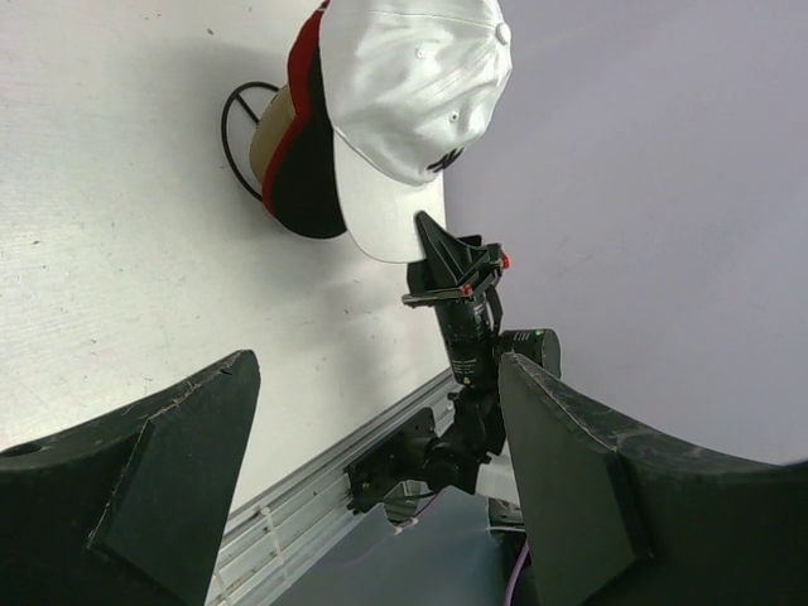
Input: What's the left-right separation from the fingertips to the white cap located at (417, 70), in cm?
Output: 2.1 right
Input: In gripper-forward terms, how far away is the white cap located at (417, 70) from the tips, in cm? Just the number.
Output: 30.4
